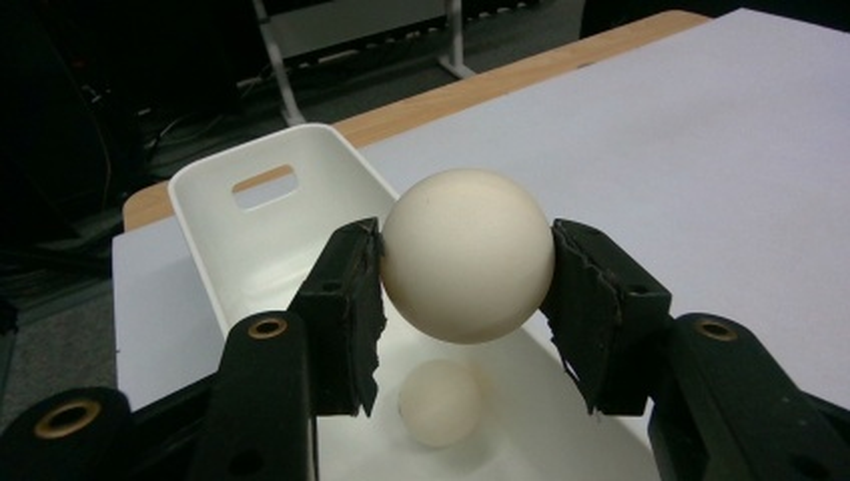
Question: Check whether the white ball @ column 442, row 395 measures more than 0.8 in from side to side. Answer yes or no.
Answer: Yes

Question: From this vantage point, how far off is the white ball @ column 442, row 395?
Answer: ~22.9 cm

